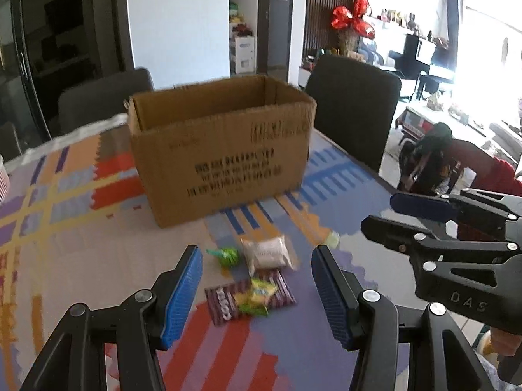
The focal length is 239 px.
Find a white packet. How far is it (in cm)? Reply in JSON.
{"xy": [266, 253], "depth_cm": 27.2}
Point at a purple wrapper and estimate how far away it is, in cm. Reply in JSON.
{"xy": [220, 302], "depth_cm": 24.3}
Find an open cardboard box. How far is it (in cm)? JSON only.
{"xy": [220, 155], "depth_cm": 28.2}
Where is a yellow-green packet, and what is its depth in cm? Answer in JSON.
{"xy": [256, 294], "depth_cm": 23.5}
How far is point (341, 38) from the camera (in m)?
2.276
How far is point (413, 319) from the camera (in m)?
0.061
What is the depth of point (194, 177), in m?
0.287
